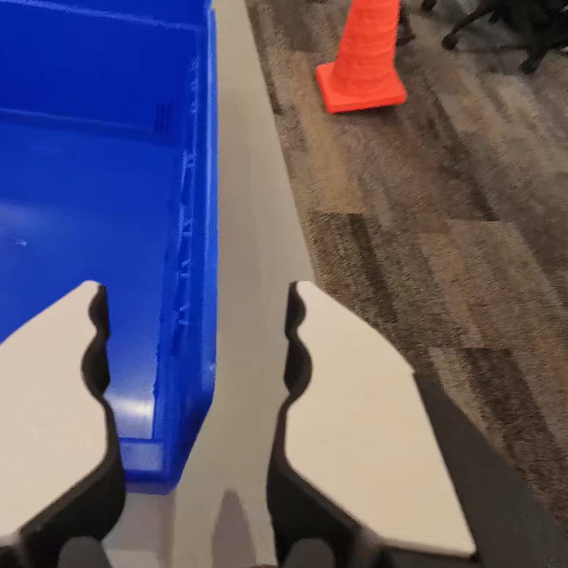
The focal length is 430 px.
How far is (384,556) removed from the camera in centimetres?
6.2

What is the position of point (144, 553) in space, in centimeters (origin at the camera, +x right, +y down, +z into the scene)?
(-6.2, 12.0, 17.5)

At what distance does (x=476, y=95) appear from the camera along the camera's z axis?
2.23 m

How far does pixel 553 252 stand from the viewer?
1663 millimetres

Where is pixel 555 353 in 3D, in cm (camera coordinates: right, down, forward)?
(73.6, 20.6, 138.0)

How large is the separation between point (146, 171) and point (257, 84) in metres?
0.17

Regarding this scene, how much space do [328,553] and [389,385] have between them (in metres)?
0.04

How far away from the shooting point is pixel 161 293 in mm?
257

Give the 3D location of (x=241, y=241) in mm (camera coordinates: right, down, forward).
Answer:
(-32, -28, 303)

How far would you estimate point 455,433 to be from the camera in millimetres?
82

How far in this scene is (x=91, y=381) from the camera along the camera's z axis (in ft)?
0.28

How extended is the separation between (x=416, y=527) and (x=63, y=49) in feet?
1.17

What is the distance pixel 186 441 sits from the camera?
139 millimetres

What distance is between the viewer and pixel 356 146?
175.9 cm

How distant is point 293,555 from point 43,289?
23.1 cm

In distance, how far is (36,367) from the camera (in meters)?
0.08
